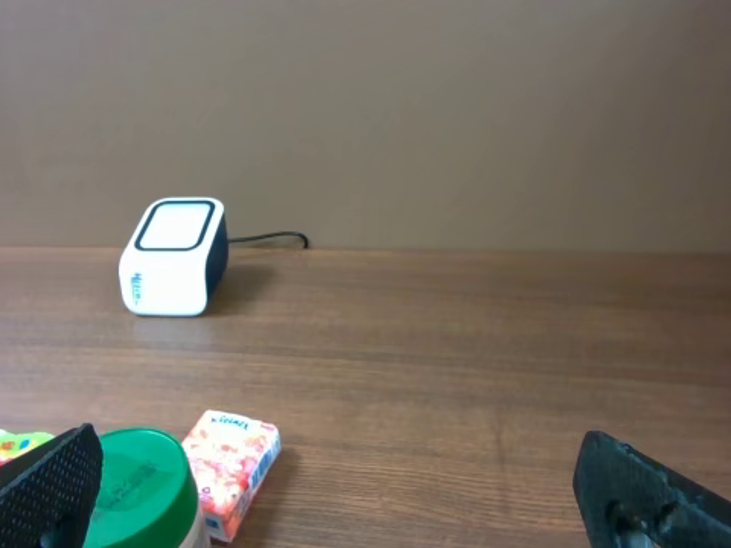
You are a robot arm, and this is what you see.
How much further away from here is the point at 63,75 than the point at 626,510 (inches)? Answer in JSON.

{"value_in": 18.8}

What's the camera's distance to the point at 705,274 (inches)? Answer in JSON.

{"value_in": 22.2}

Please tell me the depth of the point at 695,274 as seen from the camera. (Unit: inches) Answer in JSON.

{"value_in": 22.2}

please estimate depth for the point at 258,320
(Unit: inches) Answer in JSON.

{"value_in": 19.1}

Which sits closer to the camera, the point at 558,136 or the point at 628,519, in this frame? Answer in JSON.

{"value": "point at 628,519"}

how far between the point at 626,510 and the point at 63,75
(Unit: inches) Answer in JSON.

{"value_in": 26.8}

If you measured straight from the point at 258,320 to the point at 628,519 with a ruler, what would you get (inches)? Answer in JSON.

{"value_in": 17.0}

